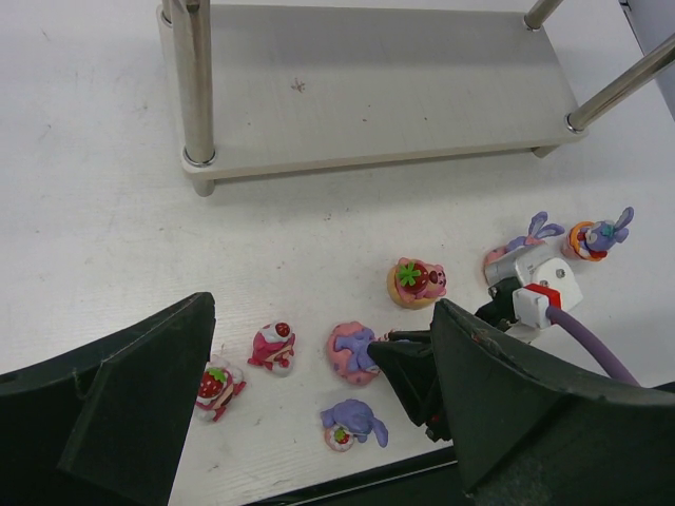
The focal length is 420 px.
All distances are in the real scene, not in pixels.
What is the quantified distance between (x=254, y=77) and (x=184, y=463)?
375 millimetres

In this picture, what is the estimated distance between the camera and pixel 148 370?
0.322 feet

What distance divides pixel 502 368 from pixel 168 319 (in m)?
0.09

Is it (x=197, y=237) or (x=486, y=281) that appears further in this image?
(x=486, y=281)

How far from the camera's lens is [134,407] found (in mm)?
92

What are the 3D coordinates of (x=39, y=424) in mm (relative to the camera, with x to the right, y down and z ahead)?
(-45, 25, 62)

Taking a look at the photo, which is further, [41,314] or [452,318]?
[41,314]

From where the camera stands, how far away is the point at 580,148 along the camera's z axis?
23.91 inches

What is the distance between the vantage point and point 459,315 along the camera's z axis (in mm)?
121

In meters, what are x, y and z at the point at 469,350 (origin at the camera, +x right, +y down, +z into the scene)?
(0.035, 0.024, 0.107)

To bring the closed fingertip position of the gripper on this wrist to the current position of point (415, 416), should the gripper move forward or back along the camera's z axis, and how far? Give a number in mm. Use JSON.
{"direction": "forward", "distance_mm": 176}

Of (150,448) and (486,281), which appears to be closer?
(150,448)

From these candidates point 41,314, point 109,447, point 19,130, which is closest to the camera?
point 109,447

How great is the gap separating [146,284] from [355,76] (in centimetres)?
31.2

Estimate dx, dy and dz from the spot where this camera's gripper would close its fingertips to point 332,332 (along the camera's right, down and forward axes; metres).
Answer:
(0.002, 0.060, 0.281)

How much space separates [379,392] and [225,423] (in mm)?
154

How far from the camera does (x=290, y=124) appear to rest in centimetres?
41.8

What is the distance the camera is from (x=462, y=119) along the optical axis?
479 millimetres

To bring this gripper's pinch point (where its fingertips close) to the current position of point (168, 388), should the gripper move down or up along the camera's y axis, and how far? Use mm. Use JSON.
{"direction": "down", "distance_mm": 18}

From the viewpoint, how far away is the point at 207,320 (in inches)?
5.62

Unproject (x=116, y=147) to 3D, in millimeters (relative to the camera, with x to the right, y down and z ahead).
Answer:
(-230, -116, 433)

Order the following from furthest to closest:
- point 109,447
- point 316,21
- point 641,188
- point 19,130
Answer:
point 641,188 → point 316,21 → point 19,130 → point 109,447

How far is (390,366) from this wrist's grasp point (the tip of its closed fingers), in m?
0.21

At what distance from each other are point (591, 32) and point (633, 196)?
0.31m

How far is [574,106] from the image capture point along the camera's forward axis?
534 millimetres

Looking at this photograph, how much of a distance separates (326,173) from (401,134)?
0.10m

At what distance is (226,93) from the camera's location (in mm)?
410
